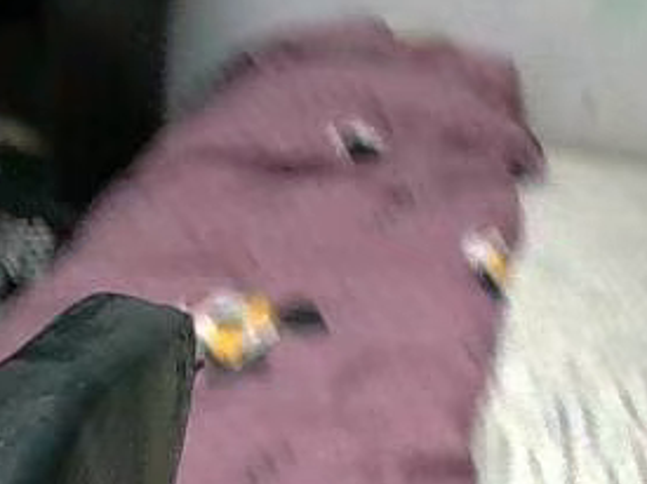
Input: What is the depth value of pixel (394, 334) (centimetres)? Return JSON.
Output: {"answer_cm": 87.5}
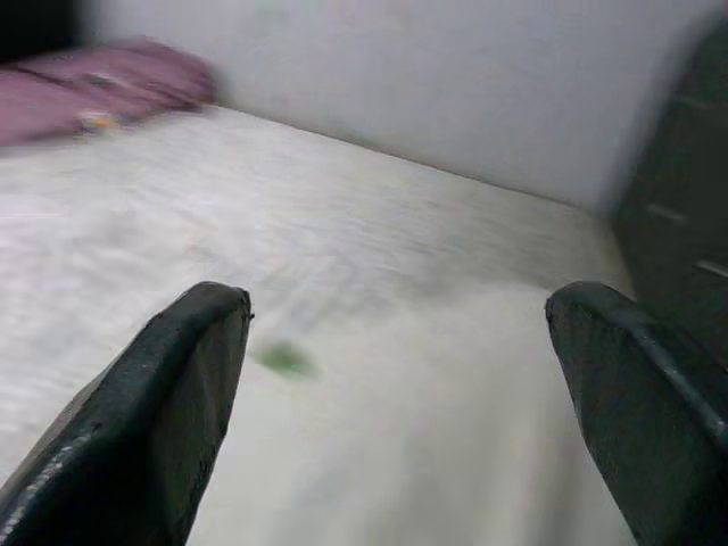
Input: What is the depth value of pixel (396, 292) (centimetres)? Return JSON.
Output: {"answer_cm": 76.1}
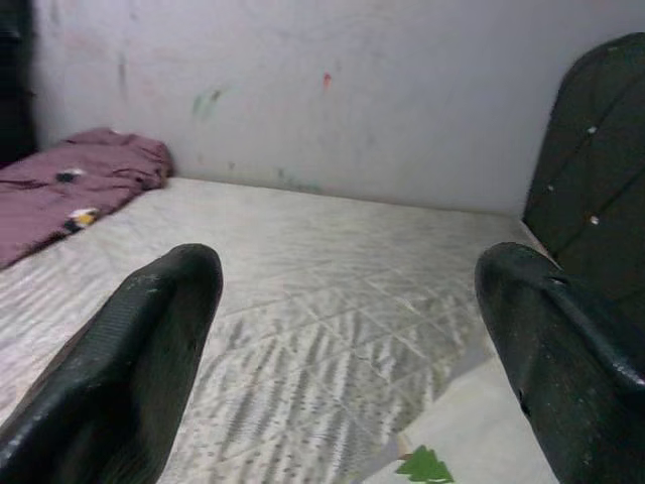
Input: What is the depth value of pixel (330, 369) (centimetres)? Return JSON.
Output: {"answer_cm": 67.2}
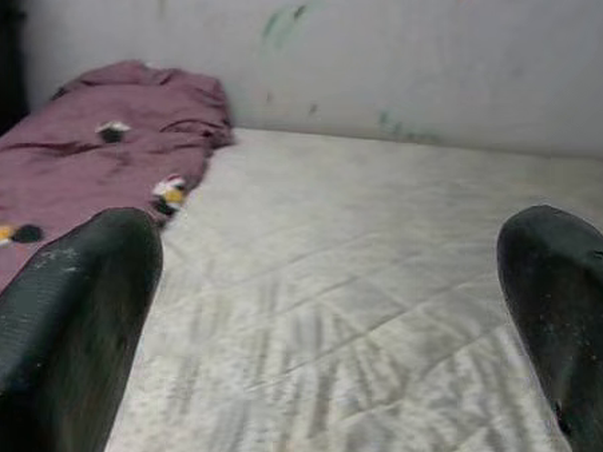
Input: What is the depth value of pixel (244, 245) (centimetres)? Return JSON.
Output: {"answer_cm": 89.7}
